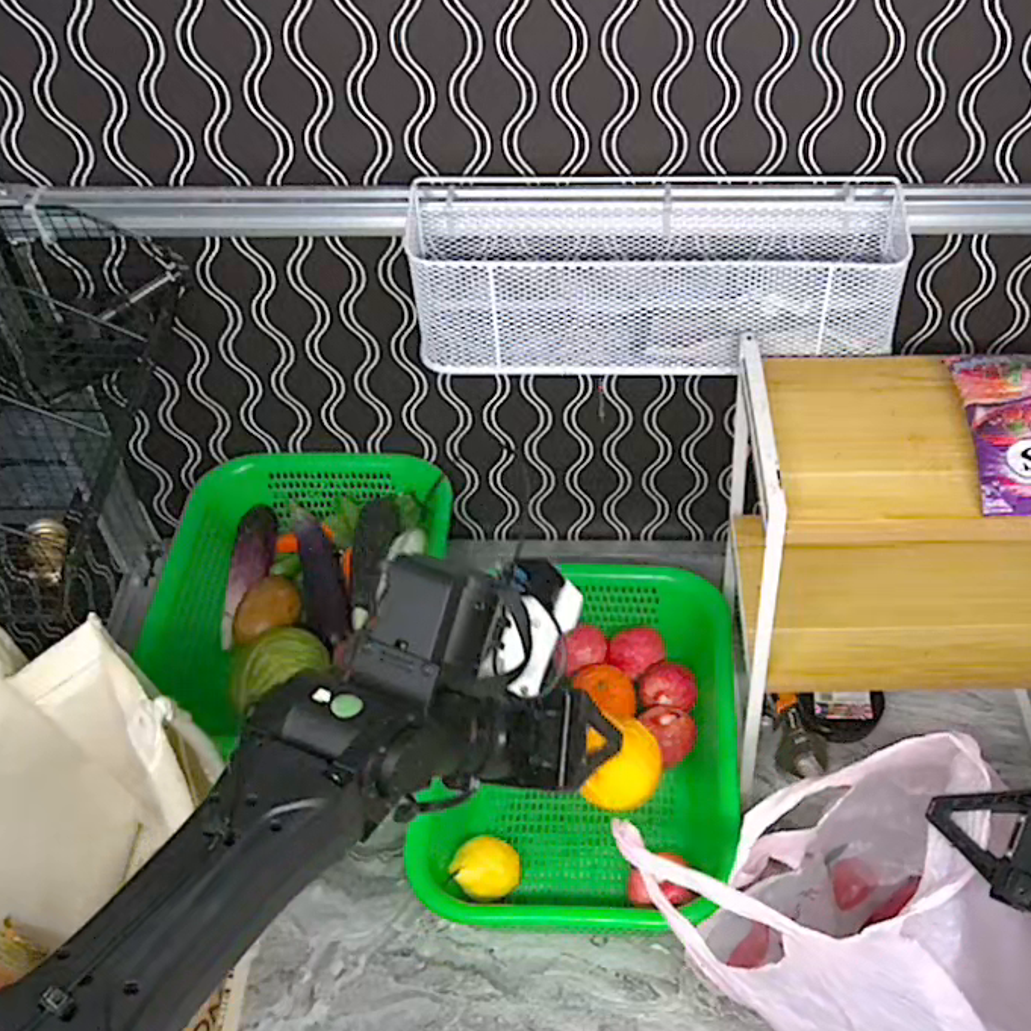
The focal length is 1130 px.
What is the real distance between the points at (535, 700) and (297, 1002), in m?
0.386
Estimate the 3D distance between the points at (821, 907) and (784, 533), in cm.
32.4
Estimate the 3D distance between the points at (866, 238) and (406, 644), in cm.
57.3
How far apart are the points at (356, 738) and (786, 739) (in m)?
0.584
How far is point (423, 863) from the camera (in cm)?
89.1
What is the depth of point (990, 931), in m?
0.794
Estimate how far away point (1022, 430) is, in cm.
80.2
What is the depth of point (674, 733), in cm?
102.2
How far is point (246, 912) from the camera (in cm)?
50.2
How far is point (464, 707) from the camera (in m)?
0.660
